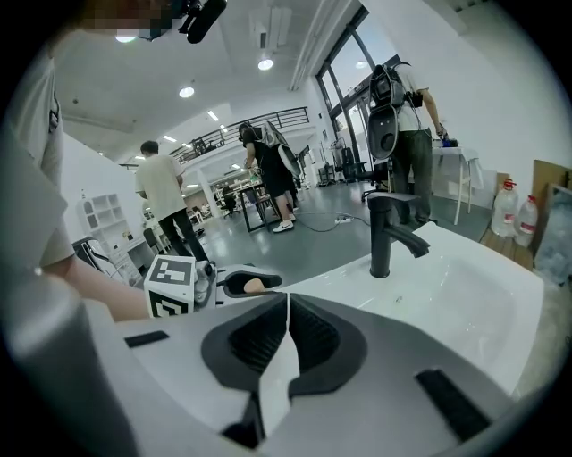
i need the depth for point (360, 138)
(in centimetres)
355.7cm

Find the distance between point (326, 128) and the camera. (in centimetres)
455.8cm

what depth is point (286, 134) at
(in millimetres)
5208mm

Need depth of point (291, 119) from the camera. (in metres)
5.161m

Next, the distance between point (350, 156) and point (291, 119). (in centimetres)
344.9cm

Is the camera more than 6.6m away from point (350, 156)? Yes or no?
no

